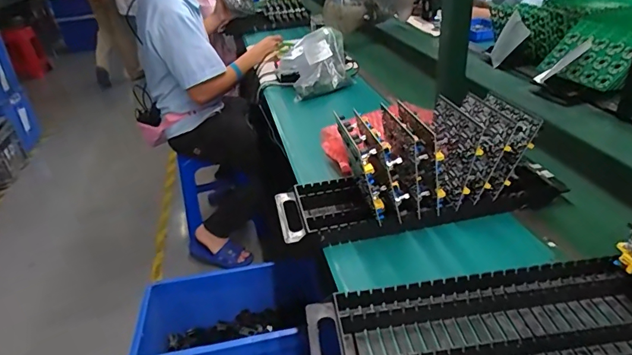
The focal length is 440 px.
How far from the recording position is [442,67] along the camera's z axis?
83.7 centimetres

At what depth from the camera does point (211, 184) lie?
6.952 ft

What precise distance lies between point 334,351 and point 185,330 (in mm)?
1108

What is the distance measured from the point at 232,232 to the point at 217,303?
1.268 ft

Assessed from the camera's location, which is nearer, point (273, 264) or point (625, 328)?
point (625, 328)

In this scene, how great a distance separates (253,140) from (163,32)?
19.44 inches

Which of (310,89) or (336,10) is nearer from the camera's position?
(310,89)

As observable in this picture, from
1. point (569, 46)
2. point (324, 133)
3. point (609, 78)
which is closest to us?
point (324, 133)

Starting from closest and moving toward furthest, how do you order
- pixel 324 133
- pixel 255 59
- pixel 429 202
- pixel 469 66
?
pixel 429 202, pixel 324 133, pixel 469 66, pixel 255 59

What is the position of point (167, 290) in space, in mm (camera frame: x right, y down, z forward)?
(-478, 365, 1418)

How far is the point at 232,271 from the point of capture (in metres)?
1.43

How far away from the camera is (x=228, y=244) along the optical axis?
5.790ft

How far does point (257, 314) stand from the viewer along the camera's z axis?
1.47 metres

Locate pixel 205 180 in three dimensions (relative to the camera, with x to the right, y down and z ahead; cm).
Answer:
(-52.7, 1.6, 209.1)

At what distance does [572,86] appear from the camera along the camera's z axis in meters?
1.03

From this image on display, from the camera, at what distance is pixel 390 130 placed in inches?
26.52

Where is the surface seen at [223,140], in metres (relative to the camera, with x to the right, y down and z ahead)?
(-0.346, -0.136, 1.635)

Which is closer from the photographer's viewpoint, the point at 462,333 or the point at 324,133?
the point at 462,333

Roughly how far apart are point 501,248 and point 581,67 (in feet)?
2.21

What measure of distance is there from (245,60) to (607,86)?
1.05 m

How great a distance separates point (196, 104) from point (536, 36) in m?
1.09

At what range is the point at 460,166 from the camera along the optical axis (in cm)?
66.3

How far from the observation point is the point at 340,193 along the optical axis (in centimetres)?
73.5
